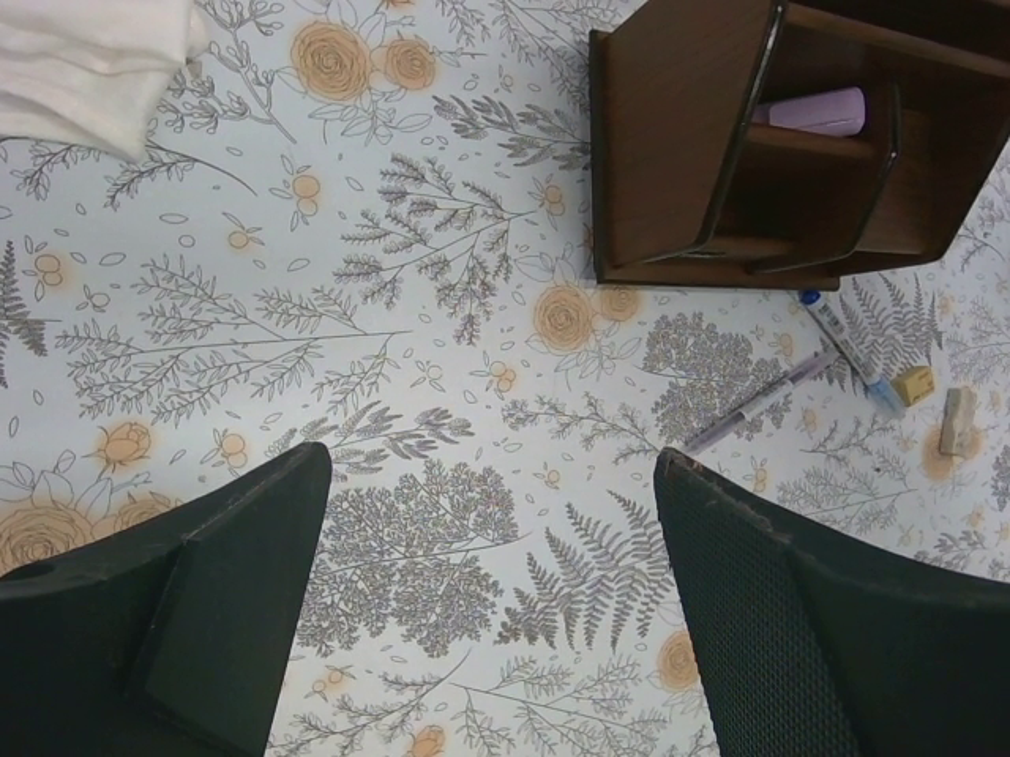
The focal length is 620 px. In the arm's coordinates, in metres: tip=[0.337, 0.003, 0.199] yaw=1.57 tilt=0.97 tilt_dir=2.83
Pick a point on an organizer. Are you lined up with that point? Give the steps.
Organizer: pixel (710, 197)
Where the gripper would land if lowered vertically: (345, 427)
Error right in the image ≈ 0.142 m
Error up in the image ≈ 0.106 m
Image right, in the arm's axes = (cos(yaw), sin(yaw)) = (cos(1.57), sin(1.57)) = (0.001, 1.000)
Image up, in the arm's axes = (-sin(yaw), cos(yaw)) = (-1.000, 0.001)
Move = error right × image right + error up × image up = 0.142 × (0.001, 1.000) + 0.106 × (-1.000, 0.001) = (-0.106, 0.142) m
Target = tip + move = (0.337, 0.003) + (-0.106, 0.142) = (0.231, 0.145) m
Length of the move = √((-0.106)² + 0.142²) = 0.177 m
Lined up (within 0.02 m)? 0.177 ≥ 0.02, so no
